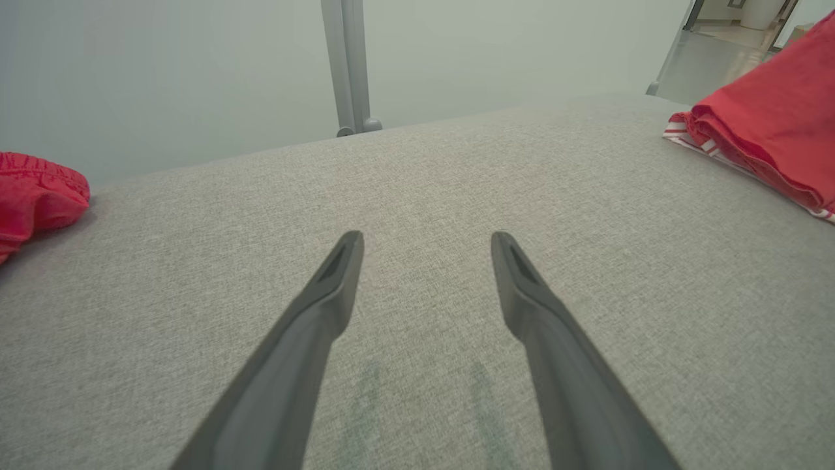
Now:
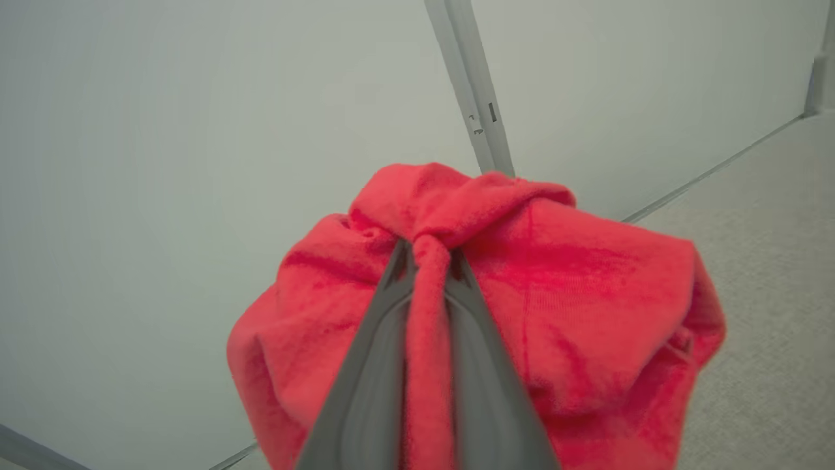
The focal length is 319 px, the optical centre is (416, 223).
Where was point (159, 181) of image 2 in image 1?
out of view
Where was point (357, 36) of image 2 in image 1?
out of view
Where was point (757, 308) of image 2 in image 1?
[482, 151]
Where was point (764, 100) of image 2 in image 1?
[596, 86]
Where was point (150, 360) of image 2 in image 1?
out of view
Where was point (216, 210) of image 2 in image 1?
out of view
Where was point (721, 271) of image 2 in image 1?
[474, 131]
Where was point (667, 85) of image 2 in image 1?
[522, 30]
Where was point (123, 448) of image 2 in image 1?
out of view
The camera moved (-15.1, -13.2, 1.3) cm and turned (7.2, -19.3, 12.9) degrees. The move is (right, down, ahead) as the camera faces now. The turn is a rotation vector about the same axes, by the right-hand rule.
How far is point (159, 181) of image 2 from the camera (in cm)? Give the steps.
Same point in image 1: out of view, so can't triangulate
Depth ~ 46.1 cm
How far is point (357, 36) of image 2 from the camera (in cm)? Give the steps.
Same point in image 1: out of view, so can't triangulate
Depth ~ 46.1 cm
